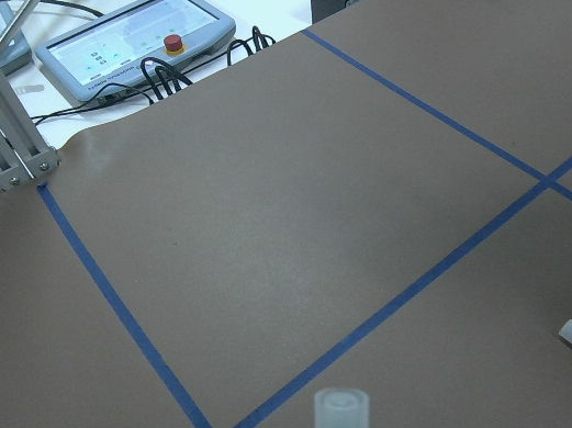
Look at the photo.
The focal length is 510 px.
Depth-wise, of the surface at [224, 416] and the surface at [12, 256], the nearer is the surface at [224, 416].
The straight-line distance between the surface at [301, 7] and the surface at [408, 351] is 74.9 centimetres.
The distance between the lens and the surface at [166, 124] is 61.7 centimetres.
